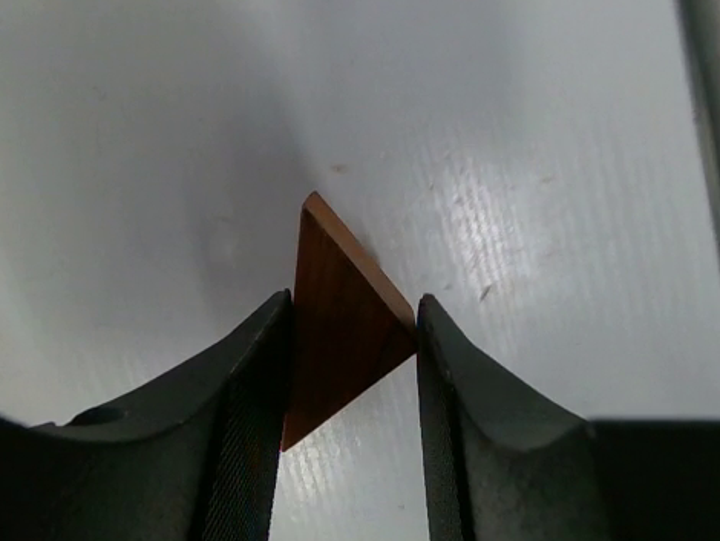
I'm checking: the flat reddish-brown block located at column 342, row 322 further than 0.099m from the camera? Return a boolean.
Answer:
true
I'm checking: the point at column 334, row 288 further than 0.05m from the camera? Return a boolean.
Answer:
true
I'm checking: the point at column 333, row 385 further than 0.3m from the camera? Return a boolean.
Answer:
false
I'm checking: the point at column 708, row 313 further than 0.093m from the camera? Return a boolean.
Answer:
true
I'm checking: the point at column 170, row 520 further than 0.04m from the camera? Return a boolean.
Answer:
true
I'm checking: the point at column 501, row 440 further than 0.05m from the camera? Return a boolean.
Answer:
true
